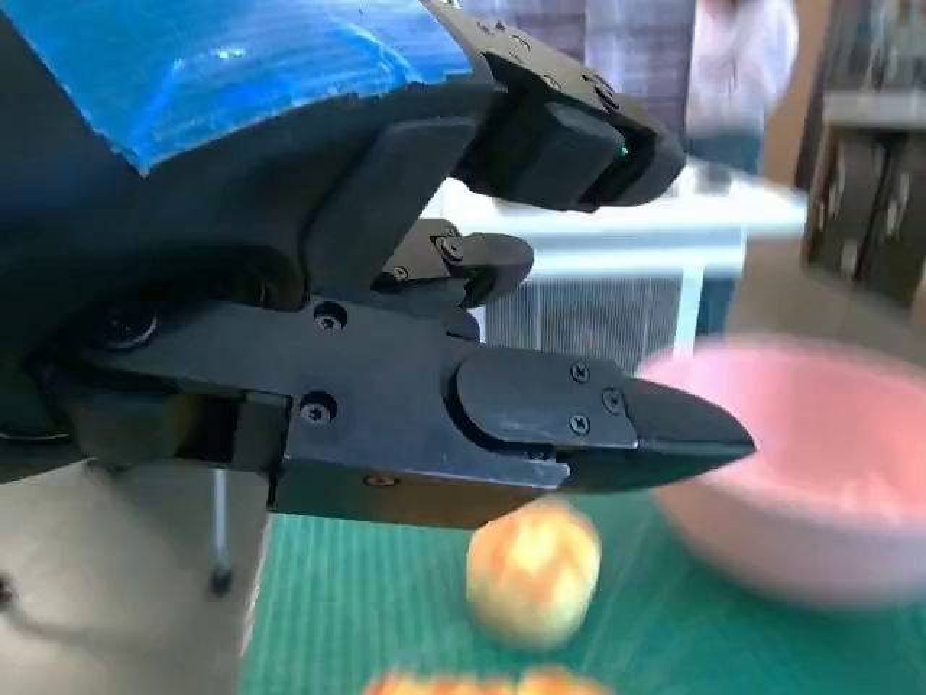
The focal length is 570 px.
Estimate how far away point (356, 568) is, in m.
0.352
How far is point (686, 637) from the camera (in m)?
0.299
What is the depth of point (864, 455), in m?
0.373
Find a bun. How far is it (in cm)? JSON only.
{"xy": [533, 565], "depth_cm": 29.2}
